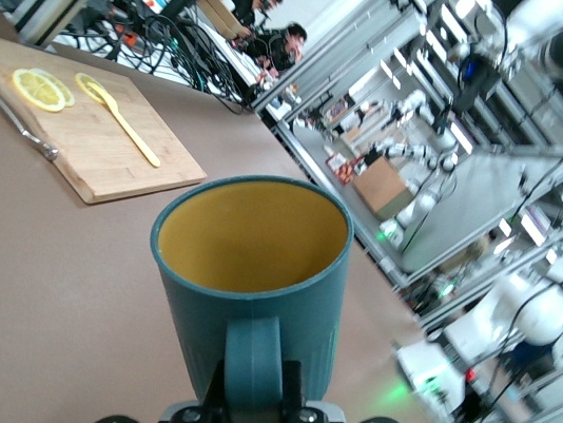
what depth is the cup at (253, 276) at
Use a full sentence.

The estimated depth of the cup at (253, 276) from the camera is 0.215 metres.

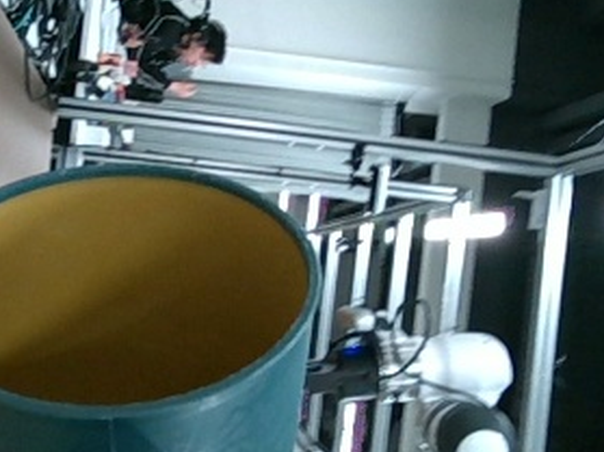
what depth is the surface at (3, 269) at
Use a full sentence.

The estimated depth of the surface at (3, 269) from the camera is 0.177 metres.

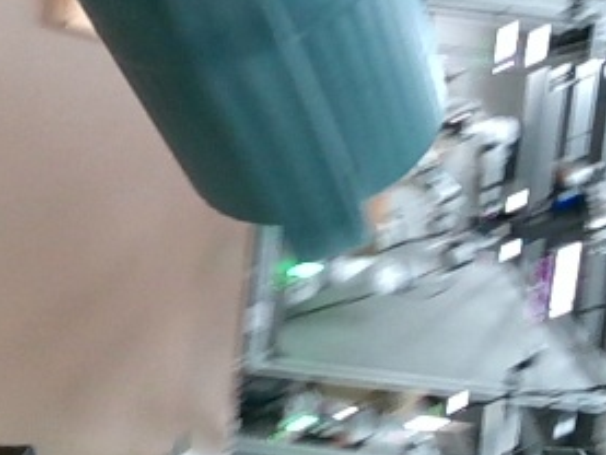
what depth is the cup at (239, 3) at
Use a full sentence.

The estimated depth of the cup at (239, 3) from the camera is 0.166 metres.

